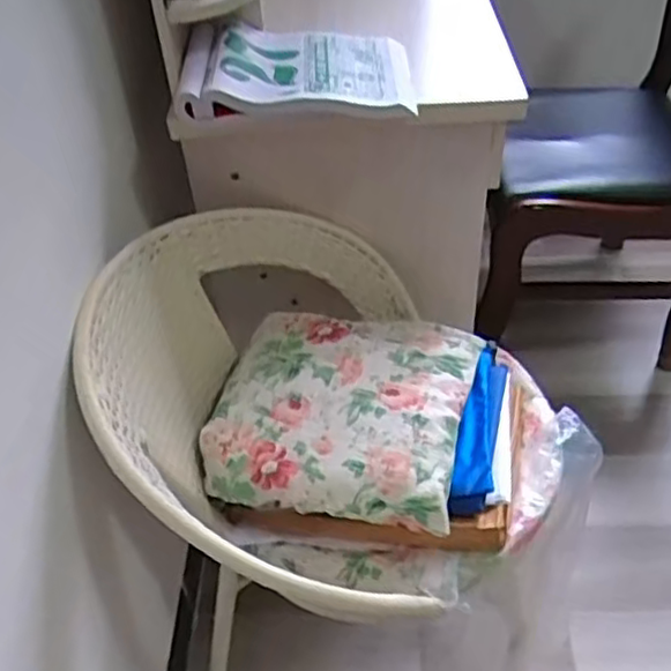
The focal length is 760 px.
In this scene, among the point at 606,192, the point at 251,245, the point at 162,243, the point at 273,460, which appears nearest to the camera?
the point at 273,460

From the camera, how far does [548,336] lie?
1555 millimetres

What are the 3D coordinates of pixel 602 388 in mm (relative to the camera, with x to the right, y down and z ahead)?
(553, 110, 1579)

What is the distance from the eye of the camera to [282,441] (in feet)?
2.678

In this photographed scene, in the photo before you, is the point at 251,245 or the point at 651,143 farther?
the point at 651,143

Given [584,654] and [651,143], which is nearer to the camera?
[584,654]

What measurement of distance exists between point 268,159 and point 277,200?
87mm

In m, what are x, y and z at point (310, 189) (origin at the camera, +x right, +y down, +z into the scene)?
(-0.033, -0.186, 0.970)

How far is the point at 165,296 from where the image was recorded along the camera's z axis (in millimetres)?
899

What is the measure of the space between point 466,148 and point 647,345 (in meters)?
0.795

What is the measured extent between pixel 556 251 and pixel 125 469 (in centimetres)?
128.4

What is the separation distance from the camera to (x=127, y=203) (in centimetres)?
100.8

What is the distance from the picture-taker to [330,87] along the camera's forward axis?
86.9 cm

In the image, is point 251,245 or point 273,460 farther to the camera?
point 251,245

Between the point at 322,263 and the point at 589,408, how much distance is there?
717mm

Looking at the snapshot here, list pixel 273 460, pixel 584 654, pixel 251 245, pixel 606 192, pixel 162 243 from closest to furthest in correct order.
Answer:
pixel 273 460, pixel 162 243, pixel 251 245, pixel 584 654, pixel 606 192

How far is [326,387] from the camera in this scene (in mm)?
854

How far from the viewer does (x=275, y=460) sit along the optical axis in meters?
0.804

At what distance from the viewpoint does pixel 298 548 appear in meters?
0.851

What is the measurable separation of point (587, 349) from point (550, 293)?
23.5cm

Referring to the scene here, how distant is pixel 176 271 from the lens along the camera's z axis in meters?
0.914

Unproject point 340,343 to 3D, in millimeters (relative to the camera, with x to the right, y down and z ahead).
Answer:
(5, 10, 901)

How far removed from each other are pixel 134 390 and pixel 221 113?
1.060 feet
